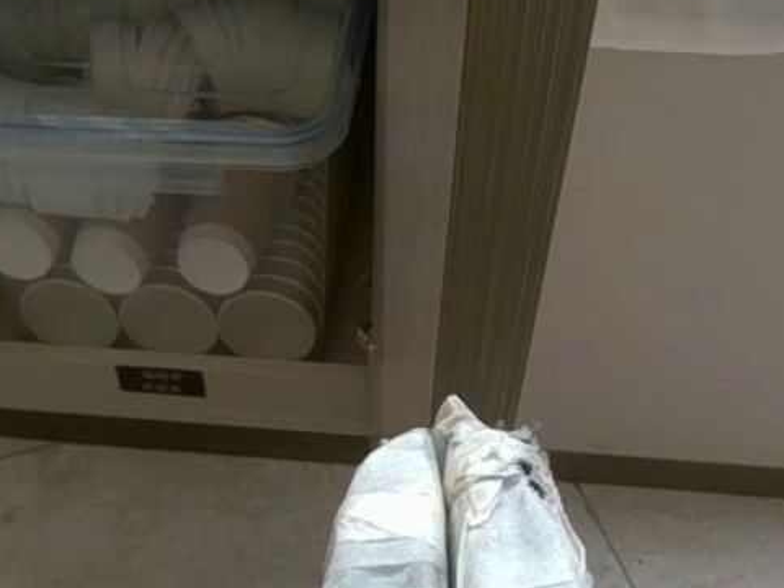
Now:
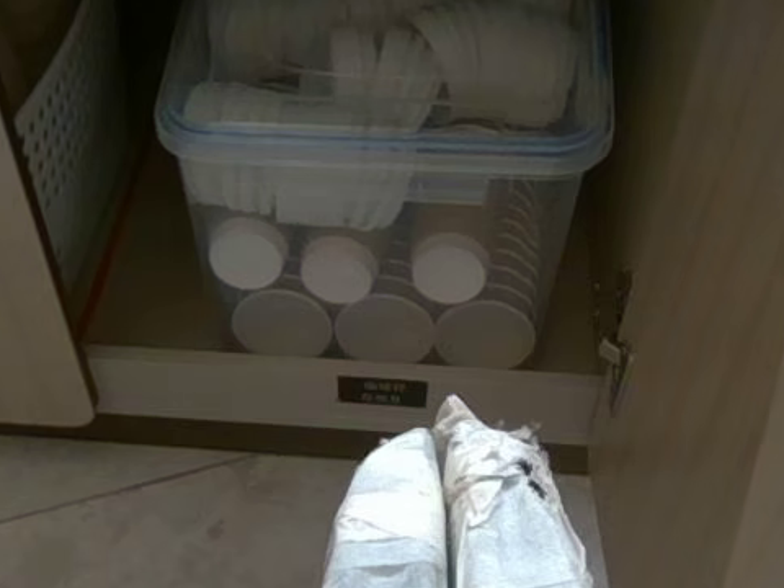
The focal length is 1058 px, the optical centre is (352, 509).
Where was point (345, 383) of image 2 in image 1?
[124, 372]
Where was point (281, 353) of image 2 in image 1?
[71, 343]
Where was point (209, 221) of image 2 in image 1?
out of view
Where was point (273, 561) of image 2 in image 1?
[61, 547]
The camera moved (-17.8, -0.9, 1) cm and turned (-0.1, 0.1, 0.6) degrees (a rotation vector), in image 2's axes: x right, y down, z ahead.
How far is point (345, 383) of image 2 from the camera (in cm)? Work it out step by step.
In image 1: (124, 372)
Lens distortion: small
Corrected for the turn = (124, 372) rotated by (0.1, -0.1, -0.6) degrees = (121, 372)
Disparity in x = 121 - 345 = -224 px
Pixels from centre = 121 - 352 = -231 px
Depth = (focal length * move right - pixels from centre * move ahead) / disparity = (1058 * (-17.8) - (-231) * 1) / (-224) = (-18832.4 - (-231)) / (-224) = -18601.4 / (-224) = 83.0 cm
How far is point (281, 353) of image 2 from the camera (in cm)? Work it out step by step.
In image 1: (71, 343)
Lens distortion: small
Corrected for the turn = (71, 343) rotated by (0.1, -0.1, -0.6) degrees = (67, 344)
Disparity in x = 67 - 281 = -214 px
Pixels from centre = 67 - 352 = -285 px
Depth = (focal length * move right - pixels from centre * move ahead) / disparity = (1058 * (-17.8) - (-285) * 1) / (-214) = (-18832.4 - (-285)) / (-214) = -18547.4 / (-214) = 86.7 cm
